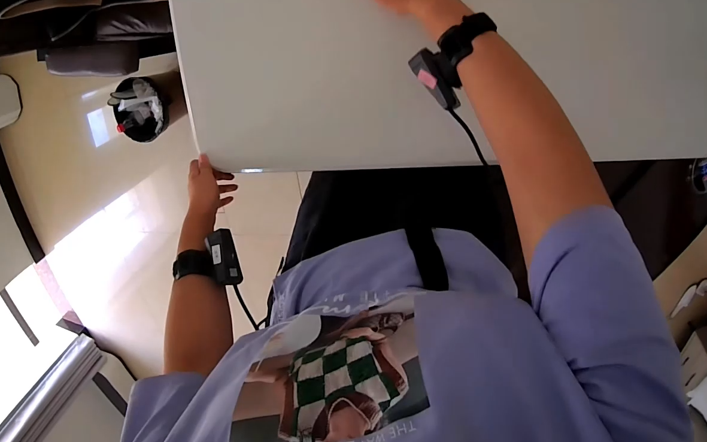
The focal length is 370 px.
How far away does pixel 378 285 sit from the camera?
383 mm

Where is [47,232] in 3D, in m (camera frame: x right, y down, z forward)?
(-2.033, 0.165, 1.850)

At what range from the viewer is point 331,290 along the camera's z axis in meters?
0.403

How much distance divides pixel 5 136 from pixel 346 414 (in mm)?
2513

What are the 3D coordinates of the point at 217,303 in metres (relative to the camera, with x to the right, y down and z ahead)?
(-0.164, 0.106, 0.425)

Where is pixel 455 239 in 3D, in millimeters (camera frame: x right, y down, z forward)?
(122, 24, 427)

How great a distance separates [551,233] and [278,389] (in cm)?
21.3

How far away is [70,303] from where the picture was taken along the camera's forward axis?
220.8 centimetres

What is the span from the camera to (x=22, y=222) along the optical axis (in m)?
1.743

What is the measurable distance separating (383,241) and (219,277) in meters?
0.204

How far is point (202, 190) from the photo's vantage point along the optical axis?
501mm

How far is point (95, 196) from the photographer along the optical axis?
2.021m

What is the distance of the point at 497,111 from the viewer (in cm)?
29.4

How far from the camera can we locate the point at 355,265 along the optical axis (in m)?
0.422

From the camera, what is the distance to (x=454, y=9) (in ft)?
1.065
